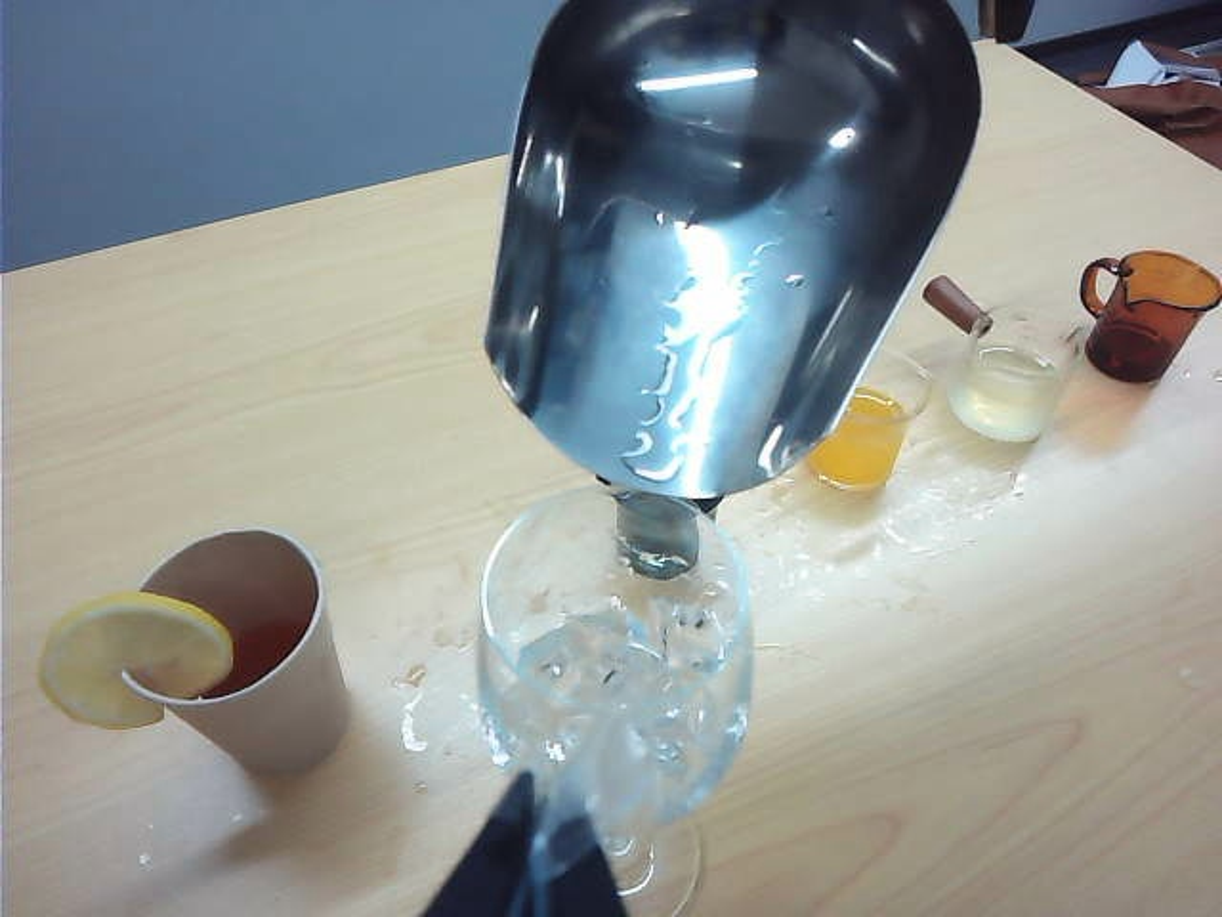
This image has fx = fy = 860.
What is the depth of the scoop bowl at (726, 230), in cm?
21.8
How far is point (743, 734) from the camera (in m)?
0.387
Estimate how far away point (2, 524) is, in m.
0.469
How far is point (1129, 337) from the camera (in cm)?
52.8
